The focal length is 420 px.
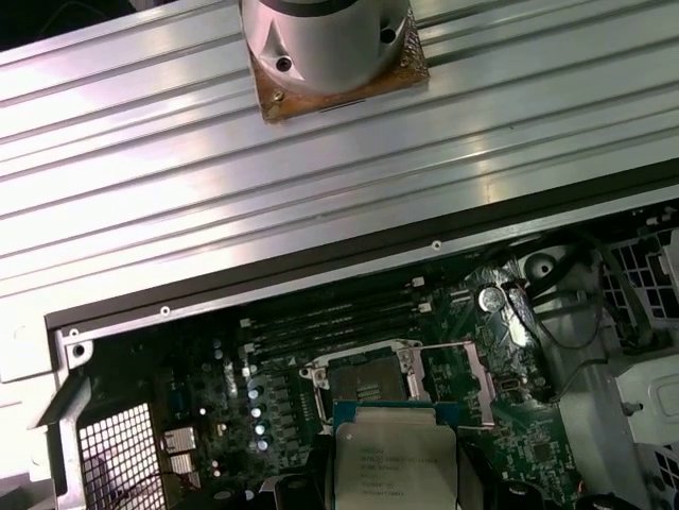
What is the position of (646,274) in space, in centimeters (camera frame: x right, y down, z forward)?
(20.7, 1.0, 28.2)

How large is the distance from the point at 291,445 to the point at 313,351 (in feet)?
0.255

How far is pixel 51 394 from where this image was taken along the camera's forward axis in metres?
0.214

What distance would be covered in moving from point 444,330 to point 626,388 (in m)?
0.128

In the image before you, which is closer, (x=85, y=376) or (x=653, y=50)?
(x=85, y=376)

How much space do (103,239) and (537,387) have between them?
40.2 centimetres

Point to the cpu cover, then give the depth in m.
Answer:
[456, 385], 0.336 m

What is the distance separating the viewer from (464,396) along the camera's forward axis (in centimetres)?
33.5

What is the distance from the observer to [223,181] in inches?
15.46

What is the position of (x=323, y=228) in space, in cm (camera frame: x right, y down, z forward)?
(-1.5, -2.7, 38.0)

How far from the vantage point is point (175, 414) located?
1.126ft

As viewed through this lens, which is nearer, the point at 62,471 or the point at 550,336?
the point at 62,471

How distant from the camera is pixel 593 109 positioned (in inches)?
14.77

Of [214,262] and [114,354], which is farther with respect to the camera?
[214,262]

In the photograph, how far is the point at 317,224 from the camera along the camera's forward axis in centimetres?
38.1

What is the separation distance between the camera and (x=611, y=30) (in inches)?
15.09

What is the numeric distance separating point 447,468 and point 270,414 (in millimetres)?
224

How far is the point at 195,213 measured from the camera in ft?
1.283
